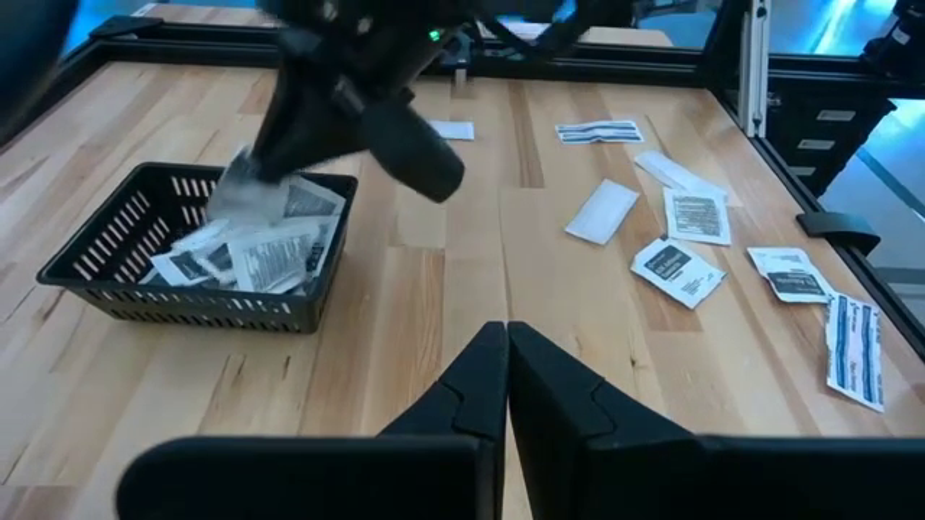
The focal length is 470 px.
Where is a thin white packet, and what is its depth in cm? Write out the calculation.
Pixel: (669, 265)
Edge pixels: (643, 249), (710, 292)
Size in pixels = sqrt((710 - 643)^2 + (292 - 249)^2) = 80 px
True size: about 5.7 cm
Depth = focal length * true size / size in pixels = 470 * 5.7 / 80 = 33.5 cm
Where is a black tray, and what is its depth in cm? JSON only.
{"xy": [152, 210], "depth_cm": 32.8}
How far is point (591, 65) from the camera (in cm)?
56.2
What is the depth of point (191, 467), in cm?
3.5
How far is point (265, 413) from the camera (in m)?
0.262
